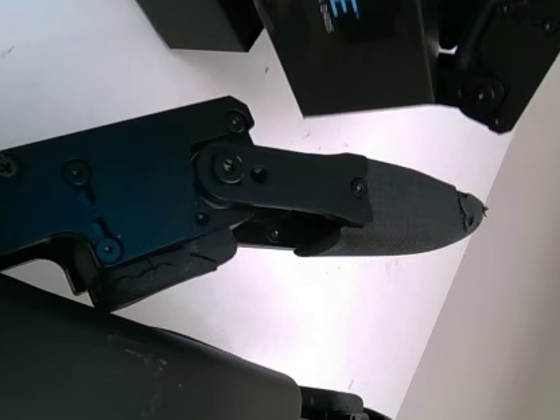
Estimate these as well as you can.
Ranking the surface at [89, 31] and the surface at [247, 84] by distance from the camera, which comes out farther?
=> The surface at [247, 84].
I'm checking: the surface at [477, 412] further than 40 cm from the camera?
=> Yep.
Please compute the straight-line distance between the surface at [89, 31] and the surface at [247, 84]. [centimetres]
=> 8.9 cm.
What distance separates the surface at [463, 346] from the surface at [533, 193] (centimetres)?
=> 23.3 cm.
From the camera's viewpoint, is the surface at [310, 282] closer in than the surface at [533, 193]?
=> Yep.
